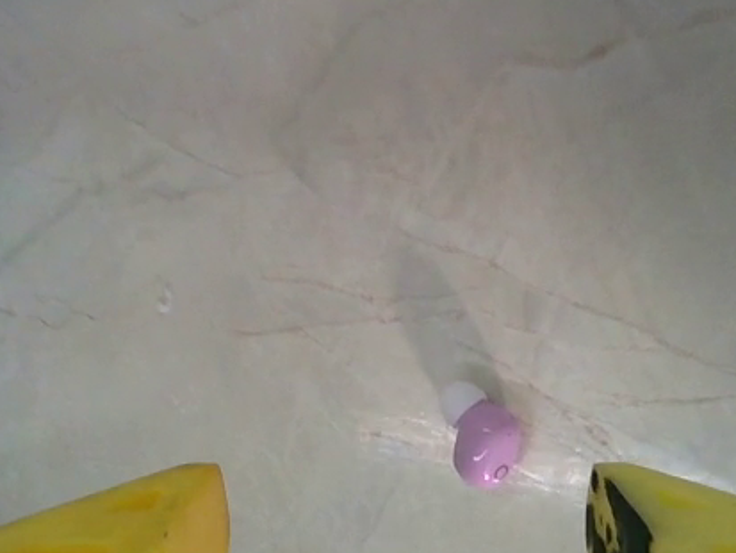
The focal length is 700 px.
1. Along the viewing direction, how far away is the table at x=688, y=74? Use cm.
14.8 cm.
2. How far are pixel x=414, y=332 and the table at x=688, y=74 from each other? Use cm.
9.4 cm.
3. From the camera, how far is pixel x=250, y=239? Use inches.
8.6 in.
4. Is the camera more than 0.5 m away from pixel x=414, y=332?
No.
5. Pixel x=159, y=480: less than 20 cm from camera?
Yes.
